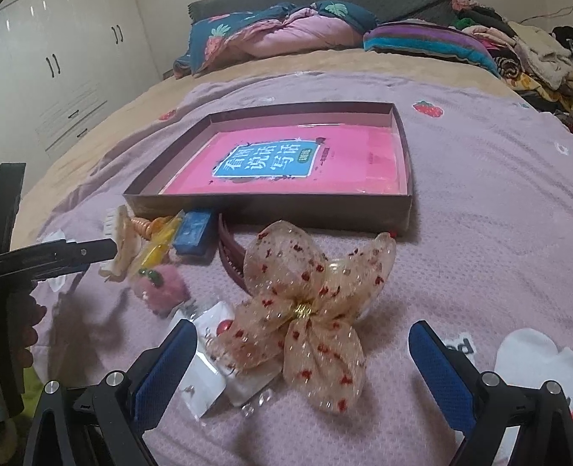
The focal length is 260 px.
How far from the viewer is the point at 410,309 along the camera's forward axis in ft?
0.51

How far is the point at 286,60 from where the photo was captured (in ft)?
3.13

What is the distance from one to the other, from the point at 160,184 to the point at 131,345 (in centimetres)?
22.5

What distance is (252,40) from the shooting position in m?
1.05

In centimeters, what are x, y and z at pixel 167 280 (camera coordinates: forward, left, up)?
(18.6, 9.2, -3.5)

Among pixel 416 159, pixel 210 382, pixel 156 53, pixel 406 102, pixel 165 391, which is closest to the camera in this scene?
pixel 165 391

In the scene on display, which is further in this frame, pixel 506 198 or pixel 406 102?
pixel 406 102

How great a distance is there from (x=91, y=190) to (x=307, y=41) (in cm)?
116.4

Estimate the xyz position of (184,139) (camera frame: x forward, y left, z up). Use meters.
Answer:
(0.368, 0.159, 0.146)

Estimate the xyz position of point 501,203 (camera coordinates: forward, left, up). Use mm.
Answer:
(200, -218, 35)

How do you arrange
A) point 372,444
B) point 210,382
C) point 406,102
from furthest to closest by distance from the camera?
1. point 406,102
2. point 210,382
3. point 372,444

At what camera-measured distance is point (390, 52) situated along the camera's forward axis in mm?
890

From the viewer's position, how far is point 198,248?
0.706 ft

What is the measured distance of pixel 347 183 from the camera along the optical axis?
0.843 feet

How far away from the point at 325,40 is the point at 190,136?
3.583 ft

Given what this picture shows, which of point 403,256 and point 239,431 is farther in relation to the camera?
point 403,256

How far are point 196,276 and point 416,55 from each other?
4.000ft

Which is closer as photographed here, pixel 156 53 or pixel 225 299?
pixel 225 299

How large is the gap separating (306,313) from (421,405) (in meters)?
0.09

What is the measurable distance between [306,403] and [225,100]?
1.954 feet

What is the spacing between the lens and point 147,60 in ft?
6.92

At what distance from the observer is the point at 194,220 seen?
23.1 centimetres

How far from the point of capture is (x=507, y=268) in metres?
0.15
